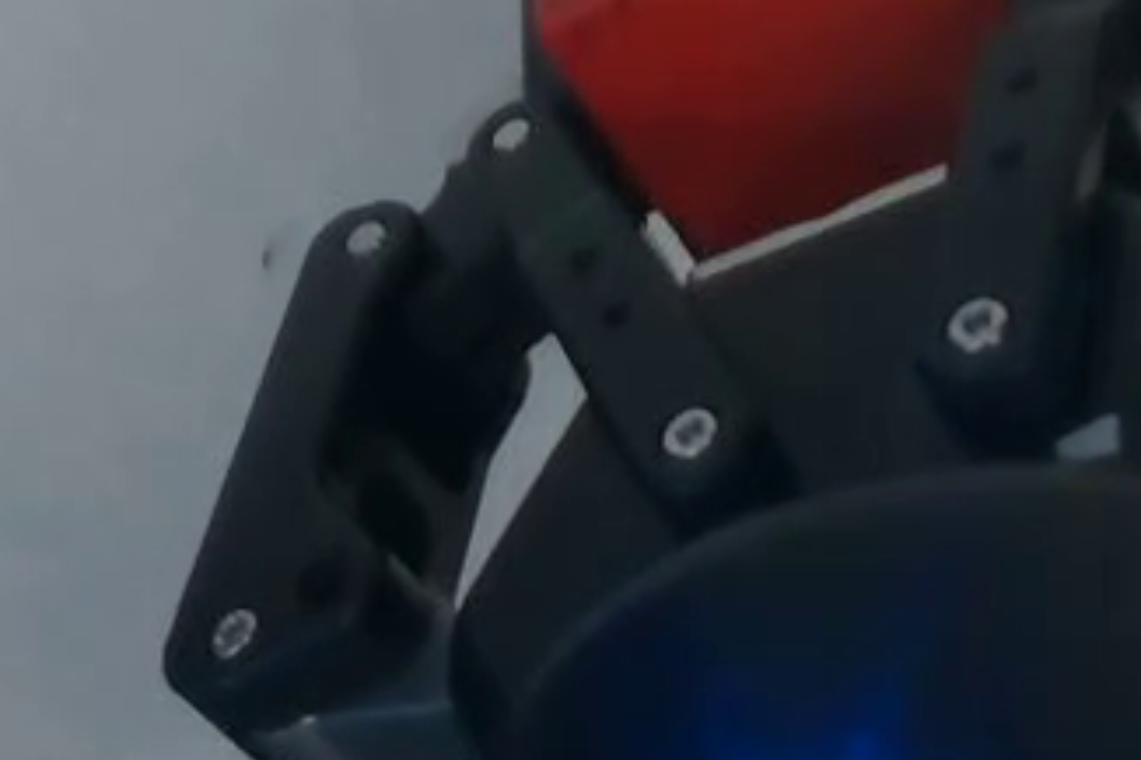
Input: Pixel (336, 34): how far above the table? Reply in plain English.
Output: Its height is 0.0 cm.
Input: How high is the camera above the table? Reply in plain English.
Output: The camera is at 36.7 cm.
